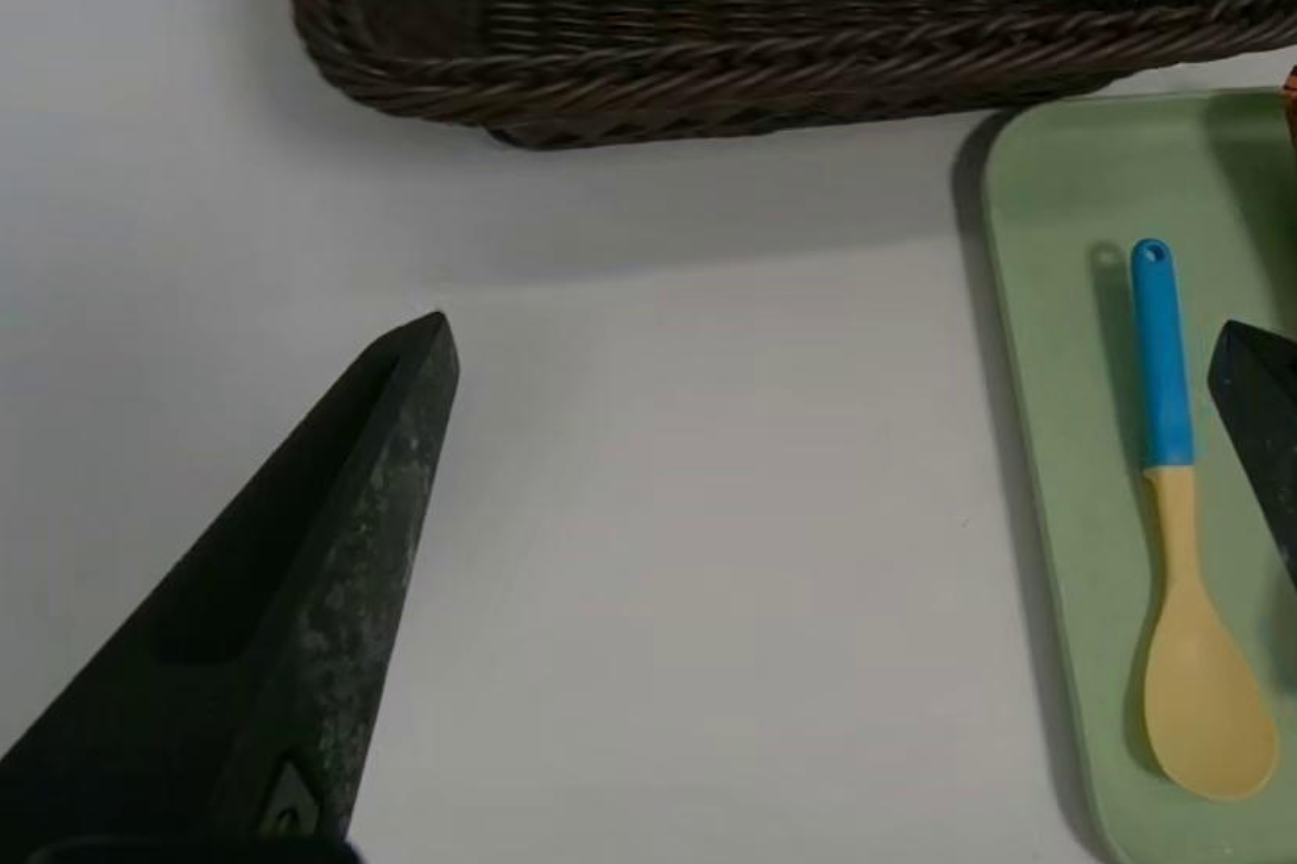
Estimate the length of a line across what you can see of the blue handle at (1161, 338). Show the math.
Physical size ≈ 7.8 cm
Opposite edges: (1154, 239), (1170, 466)
Apparent size = √((1170 - 1154)² + (466 - 239)²) = 228 px
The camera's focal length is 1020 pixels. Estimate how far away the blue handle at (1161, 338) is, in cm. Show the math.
Distance = focal length · physical size / apparent size = 1020 · 7.8 / 228 = 34.9 cm
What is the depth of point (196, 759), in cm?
6.6
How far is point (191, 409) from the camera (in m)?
0.335
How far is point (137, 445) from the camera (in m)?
0.331
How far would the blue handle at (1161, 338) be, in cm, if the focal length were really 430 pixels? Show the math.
Distance = focal length · physical size / apparent size = 430 · 7.8 / 228 = 14.7 cm
